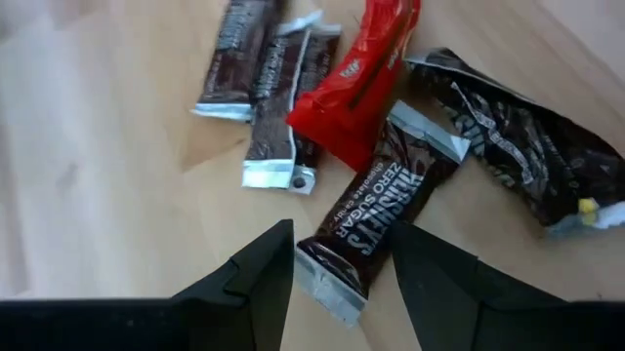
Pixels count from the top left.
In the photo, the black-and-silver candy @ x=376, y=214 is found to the right of the gripper.
